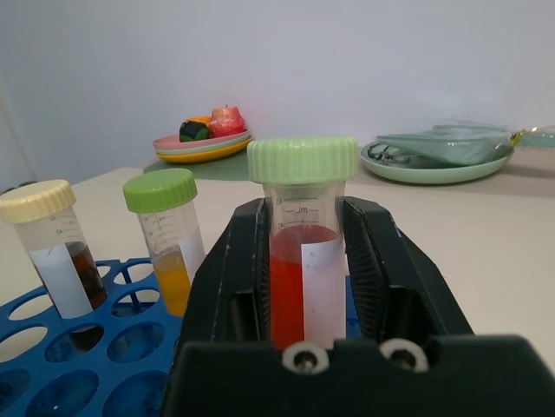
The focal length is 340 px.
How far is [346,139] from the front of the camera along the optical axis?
9.4 centimetres

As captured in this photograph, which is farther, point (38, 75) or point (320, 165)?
point (38, 75)

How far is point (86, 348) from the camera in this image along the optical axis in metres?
0.178

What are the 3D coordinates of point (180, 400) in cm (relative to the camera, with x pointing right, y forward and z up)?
(-1.4, 5.2, -2.9)

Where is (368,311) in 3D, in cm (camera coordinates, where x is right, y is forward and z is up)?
(2.1, 7.5, -2.3)

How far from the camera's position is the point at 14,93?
3.359ft

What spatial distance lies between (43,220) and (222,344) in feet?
0.499

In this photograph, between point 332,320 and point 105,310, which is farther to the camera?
point 105,310

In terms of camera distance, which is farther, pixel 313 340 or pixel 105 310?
pixel 105 310

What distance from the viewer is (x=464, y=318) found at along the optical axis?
0.065 meters

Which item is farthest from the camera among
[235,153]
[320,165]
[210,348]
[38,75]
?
[38,75]

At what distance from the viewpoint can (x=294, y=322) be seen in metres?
0.110

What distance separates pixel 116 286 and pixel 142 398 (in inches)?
3.51

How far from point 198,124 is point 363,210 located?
24.89 inches

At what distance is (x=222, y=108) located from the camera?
71.5cm

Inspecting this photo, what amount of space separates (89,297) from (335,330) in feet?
0.486

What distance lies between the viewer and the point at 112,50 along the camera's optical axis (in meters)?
0.793

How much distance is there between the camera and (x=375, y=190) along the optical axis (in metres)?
0.422

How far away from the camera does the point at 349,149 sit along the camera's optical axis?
0.309 feet

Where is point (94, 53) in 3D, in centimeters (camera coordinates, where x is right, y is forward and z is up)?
(-43.0, 81.7, 37.0)

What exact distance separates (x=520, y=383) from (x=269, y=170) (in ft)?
0.228

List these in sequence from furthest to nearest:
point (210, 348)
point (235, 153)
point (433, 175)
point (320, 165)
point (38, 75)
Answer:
point (38, 75) → point (235, 153) → point (433, 175) → point (320, 165) → point (210, 348)
